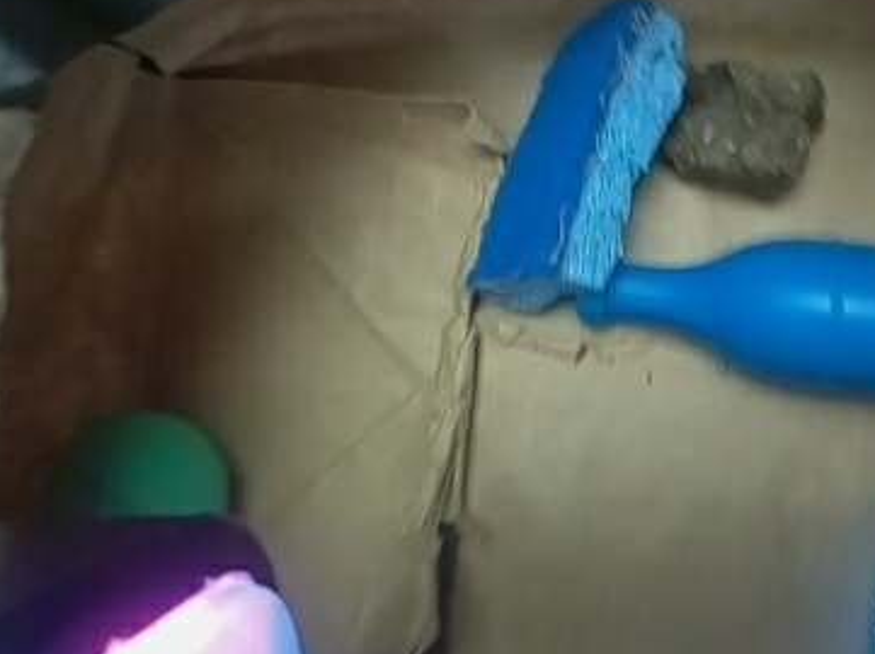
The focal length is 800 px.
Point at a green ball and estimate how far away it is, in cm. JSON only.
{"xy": [136, 461], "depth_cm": 17.8}
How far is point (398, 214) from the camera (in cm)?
20.2
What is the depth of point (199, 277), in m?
0.205
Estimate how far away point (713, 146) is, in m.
0.184
